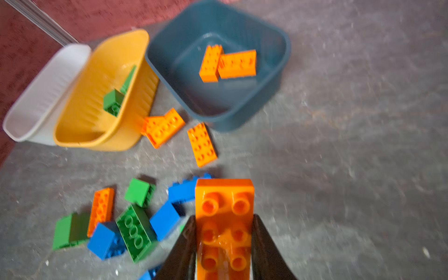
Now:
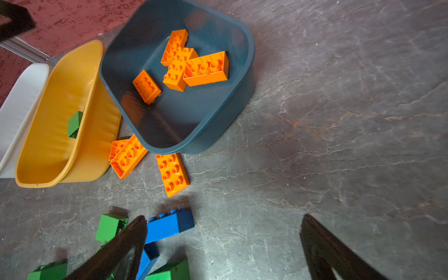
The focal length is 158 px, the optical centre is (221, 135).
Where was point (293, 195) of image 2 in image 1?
[310, 169]
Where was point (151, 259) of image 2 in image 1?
[180, 216]
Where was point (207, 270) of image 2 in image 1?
hidden
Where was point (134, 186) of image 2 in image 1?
[163, 158]
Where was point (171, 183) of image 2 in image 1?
[202, 155]
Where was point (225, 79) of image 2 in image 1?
[254, 74]
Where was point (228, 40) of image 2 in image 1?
[259, 43]
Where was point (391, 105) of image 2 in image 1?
[392, 105]
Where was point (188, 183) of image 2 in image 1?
[217, 156]
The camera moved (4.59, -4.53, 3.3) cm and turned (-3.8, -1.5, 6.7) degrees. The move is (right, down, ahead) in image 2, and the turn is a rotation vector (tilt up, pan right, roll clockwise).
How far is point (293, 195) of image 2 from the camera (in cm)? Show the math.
Match in image 1: (310, 169)
Lens distortion: small
Corrected for the turn = (310, 169) rotated by (3.8, 1.5, -6.7) degrees = (317, 148)
Disparity in y = 148 - 195 = -47 px
Pixels from centre = 148 - 135 = 13 px
Depth = (focal length × move down - pixels from centre × move ahead) / disparity = (158 × (-4.53) - 13 × 3.3) / (-47) = (-715.74 - 42.9) / (-47) = -758.64 / (-47) = 16.1 cm
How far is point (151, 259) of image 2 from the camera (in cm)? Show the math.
Match in image 1: (180, 216)
Lens distortion: small, but non-square pixels can throw off triangulation
Estimated depth ≈ 19.0 cm
